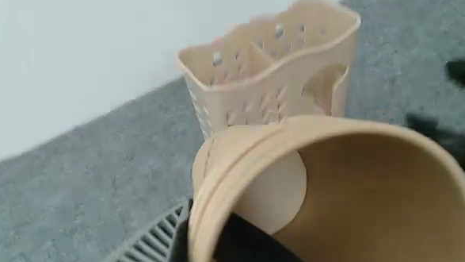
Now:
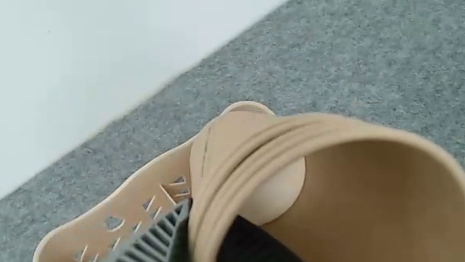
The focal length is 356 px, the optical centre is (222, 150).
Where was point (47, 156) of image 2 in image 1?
[155, 77]
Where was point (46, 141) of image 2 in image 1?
[157, 64]
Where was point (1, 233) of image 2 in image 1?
[118, 122]
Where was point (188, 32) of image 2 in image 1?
out of view
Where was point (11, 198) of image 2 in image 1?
[126, 104]
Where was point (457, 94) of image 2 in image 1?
out of view
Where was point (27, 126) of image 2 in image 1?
[148, 47]
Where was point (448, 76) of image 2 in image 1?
out of view
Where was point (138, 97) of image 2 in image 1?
hidden
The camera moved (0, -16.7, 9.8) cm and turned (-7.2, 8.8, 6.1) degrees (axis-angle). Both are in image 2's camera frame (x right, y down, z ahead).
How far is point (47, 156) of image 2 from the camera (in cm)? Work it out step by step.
In image 1: (155, 77)
Lens distortion: small
Corrected for the turn = (155, 77) rotated by (7.2, -8.8, -6.1) degrees = (82, 36)
Parallax in y = 36 − 156 = -120 px
Pixels from centre = 36 − 150 = -114 px
Depth = (focal length × move down − pixels from centre × move ahead) / parallax = (356 × (-16.7) − (-114) × 9.8) / (-120) = (-5945.2 − (-1117.2)) / (-120) = -4828 / (-120) = 40.2 cm
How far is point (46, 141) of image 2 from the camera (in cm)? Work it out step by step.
In image 1: (157, 64)
Lens distortion: small
Corrected for the turn = (157, 64) rotated by (7.2, -8.8, -6.1) degrees = (82, 21)
Parallax in y = 21 − 141 = -120 px
Pixels from centre = 21 − 150 = -129 px
Depth = (focal length × move down − pixels from centre × move ahead) / parallax = (356 × (-16.7) − (-129) × 9.8) / (-120) = (-5945.2 − (-1264.2)) / (-120) = -4681 / (-120) = 39.0 cm
